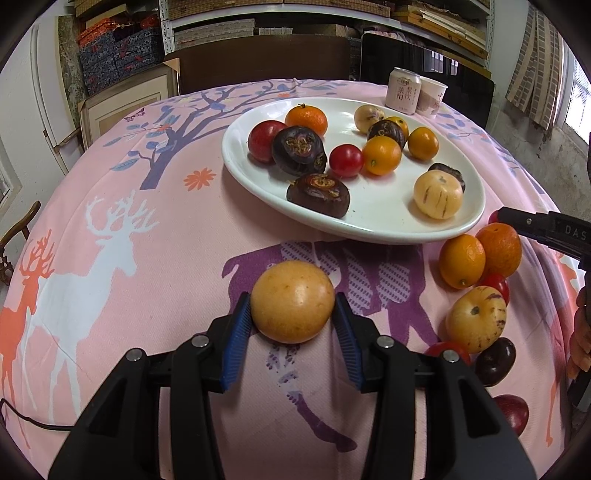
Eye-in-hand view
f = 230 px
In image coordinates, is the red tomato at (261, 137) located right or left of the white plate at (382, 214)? left
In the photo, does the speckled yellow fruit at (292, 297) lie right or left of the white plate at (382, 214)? left
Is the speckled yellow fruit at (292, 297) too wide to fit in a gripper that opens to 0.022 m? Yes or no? yes
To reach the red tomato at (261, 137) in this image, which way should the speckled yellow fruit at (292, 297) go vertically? up
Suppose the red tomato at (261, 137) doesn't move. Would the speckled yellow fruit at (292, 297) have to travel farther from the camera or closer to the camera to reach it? farther
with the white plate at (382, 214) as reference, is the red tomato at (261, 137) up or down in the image up
